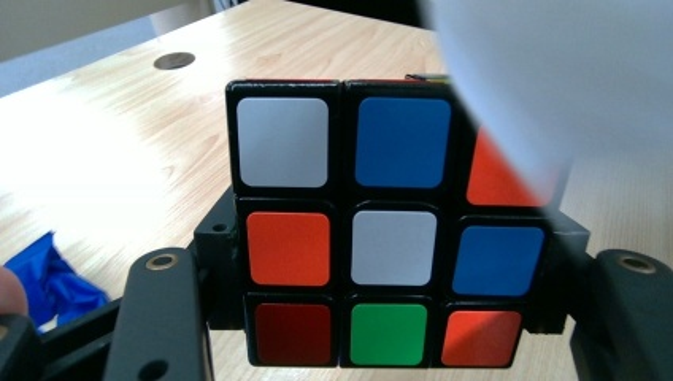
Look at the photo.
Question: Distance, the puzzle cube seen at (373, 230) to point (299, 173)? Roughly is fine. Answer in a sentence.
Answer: The segment joining the puzzle cube seen at (373, 230) and point (299, 173) has a length of 2 cm.

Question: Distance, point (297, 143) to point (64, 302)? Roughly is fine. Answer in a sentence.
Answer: The segment joining point (297, 143) and point (64, 302) has a length of 17 cm.

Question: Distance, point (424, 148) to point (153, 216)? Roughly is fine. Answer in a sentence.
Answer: The segment joining point (424, 148) and point (153, 216) has a length of 23 cm.

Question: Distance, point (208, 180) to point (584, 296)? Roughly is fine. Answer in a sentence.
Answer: The segment joining point (208, 180) and point (584, 296) has a length of 25 cm.

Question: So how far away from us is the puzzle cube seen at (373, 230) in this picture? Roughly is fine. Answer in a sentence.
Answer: The camera sees the puzzle cube seen at (373, 230) at a depth of 7 cm.

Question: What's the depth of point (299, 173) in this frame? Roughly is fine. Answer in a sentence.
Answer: In this image, the depth of point (299, 173) is roughly 6 cm.

